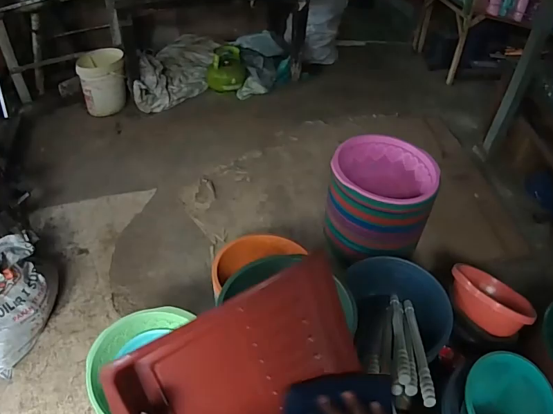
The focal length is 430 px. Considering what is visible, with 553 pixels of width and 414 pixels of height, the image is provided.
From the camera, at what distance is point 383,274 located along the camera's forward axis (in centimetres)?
141.9

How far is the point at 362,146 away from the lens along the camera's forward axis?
5.478 ft

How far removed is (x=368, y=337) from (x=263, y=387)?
0.812 meters

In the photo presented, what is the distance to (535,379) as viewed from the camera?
3.416 feet

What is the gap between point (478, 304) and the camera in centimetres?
125.8

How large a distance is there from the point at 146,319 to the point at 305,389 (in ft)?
2.682

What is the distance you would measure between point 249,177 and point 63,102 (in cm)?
141.1

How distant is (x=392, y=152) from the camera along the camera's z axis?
5.370 feet

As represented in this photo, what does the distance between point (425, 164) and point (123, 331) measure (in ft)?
3.923

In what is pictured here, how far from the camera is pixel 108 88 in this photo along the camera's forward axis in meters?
2.374

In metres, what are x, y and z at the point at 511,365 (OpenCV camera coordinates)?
(0.716, 0.448, 1.079)

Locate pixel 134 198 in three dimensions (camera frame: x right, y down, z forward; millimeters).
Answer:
(-712, -58, 2074)

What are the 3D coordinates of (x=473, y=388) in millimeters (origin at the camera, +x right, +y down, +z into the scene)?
(564, 492, 1034)

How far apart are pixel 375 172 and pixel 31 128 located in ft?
6.911

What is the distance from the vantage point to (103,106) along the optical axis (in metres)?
2.397

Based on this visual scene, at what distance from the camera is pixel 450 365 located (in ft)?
4.194

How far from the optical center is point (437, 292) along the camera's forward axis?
1322 millimetres
